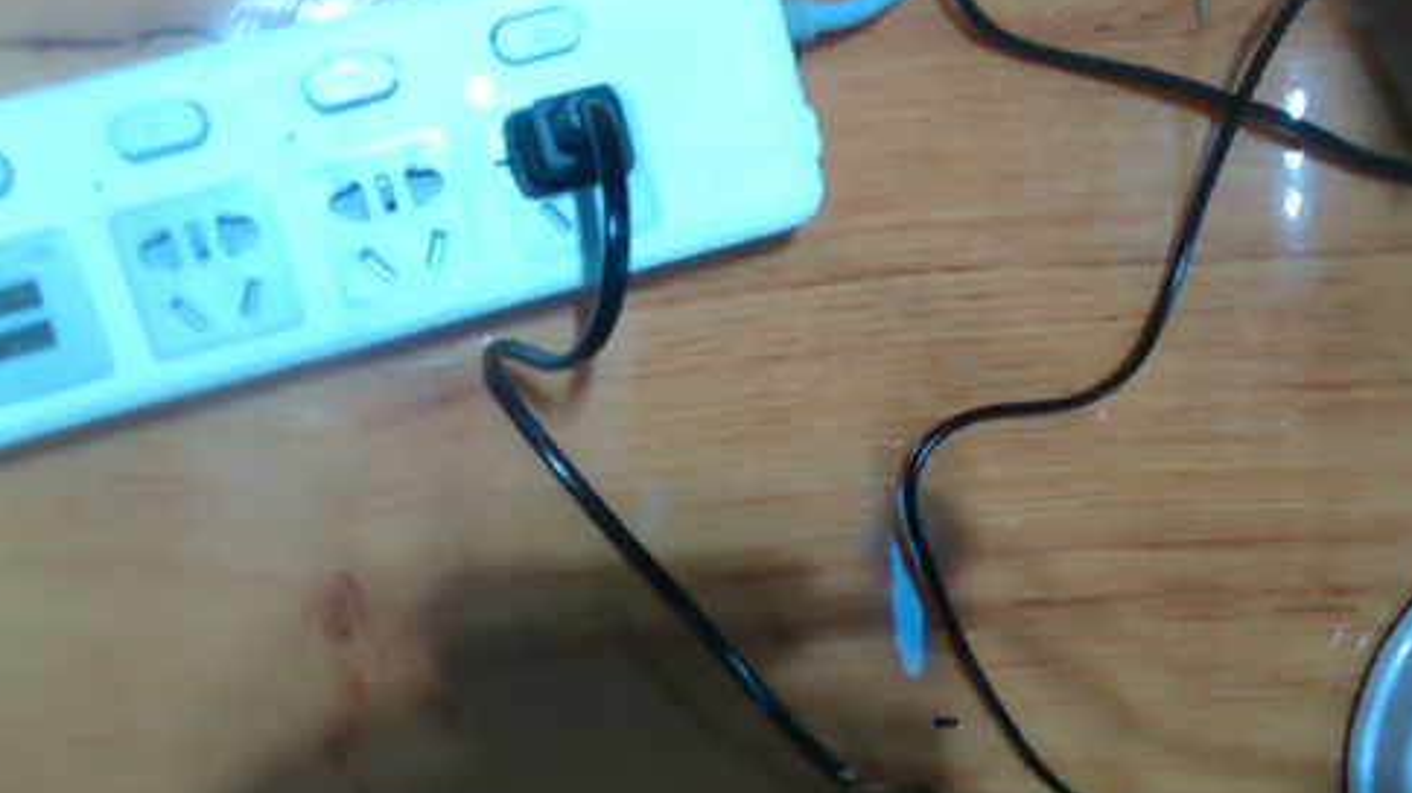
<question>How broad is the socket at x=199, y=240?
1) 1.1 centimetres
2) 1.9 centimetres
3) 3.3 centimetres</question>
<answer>3</answer>
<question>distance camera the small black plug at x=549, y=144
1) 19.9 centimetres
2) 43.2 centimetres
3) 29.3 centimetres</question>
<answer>3</answer>
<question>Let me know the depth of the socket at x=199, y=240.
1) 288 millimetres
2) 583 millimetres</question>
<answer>1</answer>
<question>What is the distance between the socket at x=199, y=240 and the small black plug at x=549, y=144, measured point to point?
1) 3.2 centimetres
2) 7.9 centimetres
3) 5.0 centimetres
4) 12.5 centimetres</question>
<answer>2</answer>
